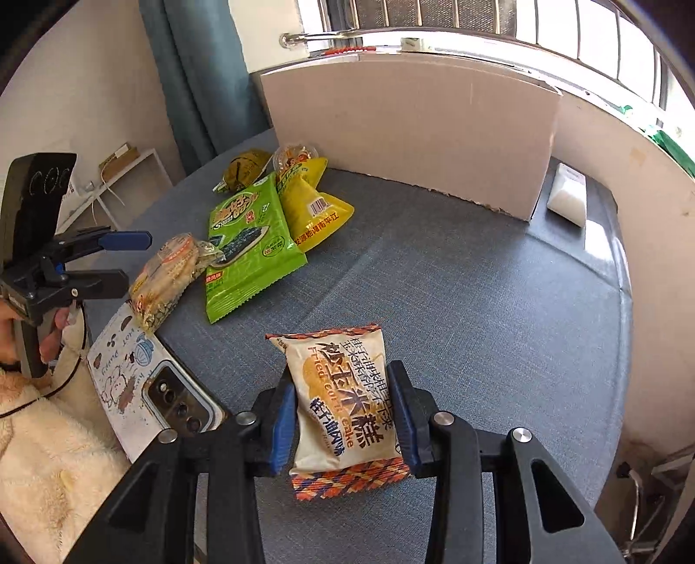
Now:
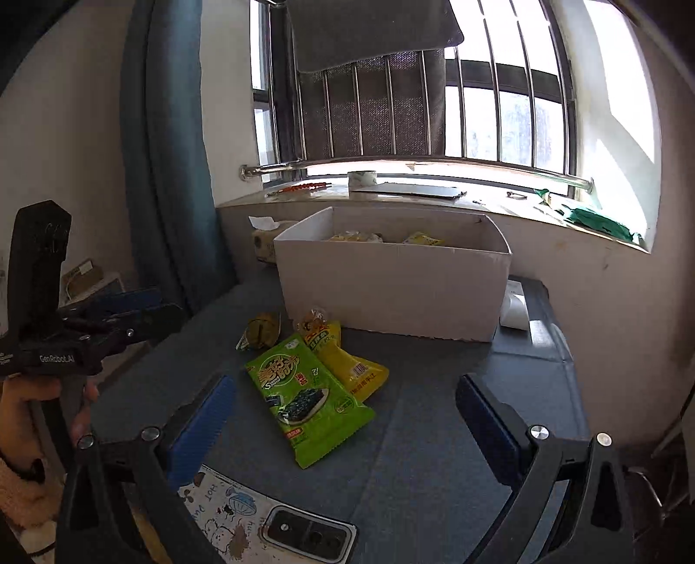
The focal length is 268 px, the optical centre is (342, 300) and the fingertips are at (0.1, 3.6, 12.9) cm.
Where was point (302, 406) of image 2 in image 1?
[236, 247]
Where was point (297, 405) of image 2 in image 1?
[232, 246]
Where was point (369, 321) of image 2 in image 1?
[373, 166]
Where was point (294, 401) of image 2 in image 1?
[232, 241]
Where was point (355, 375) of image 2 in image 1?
[311, 212]
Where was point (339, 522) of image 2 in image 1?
[208, 397]
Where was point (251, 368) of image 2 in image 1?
[214, 209]
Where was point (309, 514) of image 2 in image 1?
[186, 378]
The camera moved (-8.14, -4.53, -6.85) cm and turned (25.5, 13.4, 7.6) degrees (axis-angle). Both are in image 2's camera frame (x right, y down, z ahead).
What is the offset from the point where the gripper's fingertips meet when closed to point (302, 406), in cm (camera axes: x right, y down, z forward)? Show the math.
Same point in image 1: (236, 247)
Lens distortion: small
Corrected for the turn = (236, 247) rotated by (-25.5, -13.4, -7.6) degrees = (151, 392)
Disparity in x = 151 − 302 = -151 px
Pixels from centre = 151 − 342 = -191 px
Depth = (focal length × move right − pixels from centre × move ahead) / disparity = (268 × (-8.14) − (-191) × (-6.85)) / (-151) = (-2181.52 − 1308.35) / (-151) = -3489.87 / (-151) = 23.1 cm
Right of the camera ≈ -3.7 cm
Down from the camera ≈ 9.8 cm
From the fingertips = (right, down, depth) − fingertips = (-3.7, 9.8, 23.1) − (0.1, 3.6, 12.9) = (-3.8, 6.2, 10.2) cm
Is that point where the fingertips would close? no
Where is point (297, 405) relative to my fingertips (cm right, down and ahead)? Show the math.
Same point in image 1: (232, 246)
Lens distortion: small
Corrected for the turn = (232, 246) rotated by (-25.5, -13.4, -7.6) degrees = (146, 391)
Disparity in x = 146 − 297 = -151 px
Pixels from centre = 146 − 342 = -196 px
Depth = (focal length × move right − pixels from centre × move ahead) / disparity = (268 × (-8.14) − (-196) × (-6.85)) / (-151) = (-2181.52 − 1342.6) / (-151) = -3524.12 / (-151) = 23.3 cm
Right of the camera ≈ -4.2 cm
Down from the camera ≈ 9.8 cm
From the fingertips = (right, down, depth) − fingertips = (-4.2, 9.8, 23.3) − (0.1, 3.6, 12.9) = (-4.3, 6.2, 10.4) cm
Is that point where the fingertips would close? no
